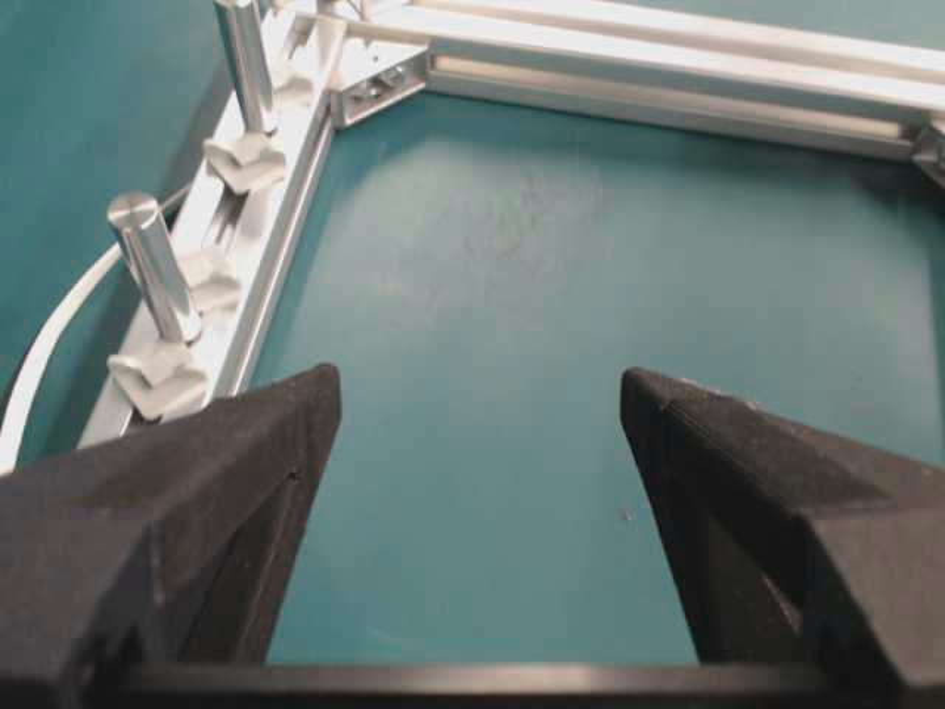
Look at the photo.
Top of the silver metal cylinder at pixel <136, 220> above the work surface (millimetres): 81
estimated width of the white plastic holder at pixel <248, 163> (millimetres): 21
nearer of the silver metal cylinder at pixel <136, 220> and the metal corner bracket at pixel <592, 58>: silver metal cylinder
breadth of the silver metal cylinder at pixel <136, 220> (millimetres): 11
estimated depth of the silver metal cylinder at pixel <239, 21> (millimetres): 267
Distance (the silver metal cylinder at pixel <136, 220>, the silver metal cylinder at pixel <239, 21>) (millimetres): 79
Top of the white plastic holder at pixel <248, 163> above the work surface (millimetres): 35
